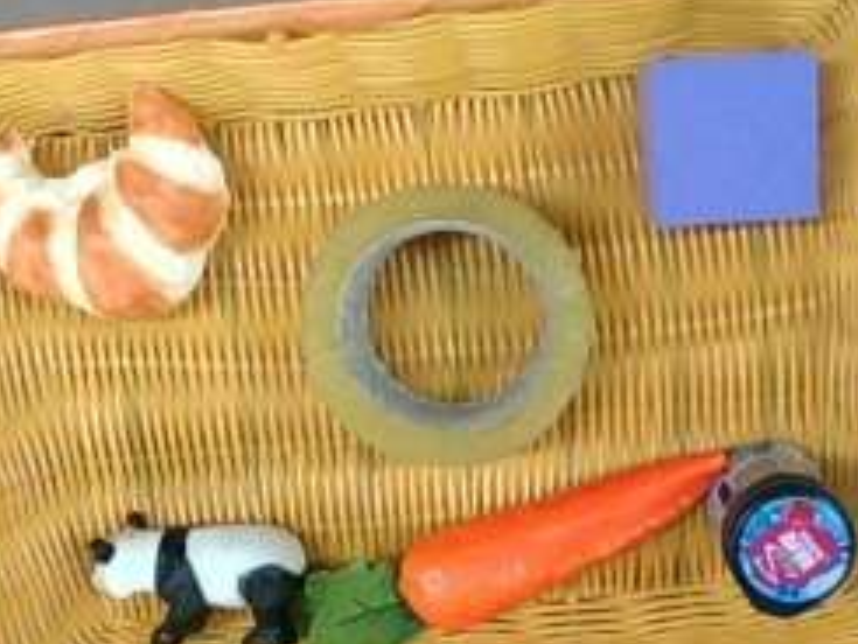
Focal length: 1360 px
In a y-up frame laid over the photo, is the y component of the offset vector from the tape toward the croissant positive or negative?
positive
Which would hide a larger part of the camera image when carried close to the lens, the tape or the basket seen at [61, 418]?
the basket
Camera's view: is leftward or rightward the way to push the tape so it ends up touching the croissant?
leftward
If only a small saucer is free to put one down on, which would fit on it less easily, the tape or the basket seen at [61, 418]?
the basket
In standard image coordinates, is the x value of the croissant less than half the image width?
yes
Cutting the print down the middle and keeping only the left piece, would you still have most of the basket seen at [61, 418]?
yes
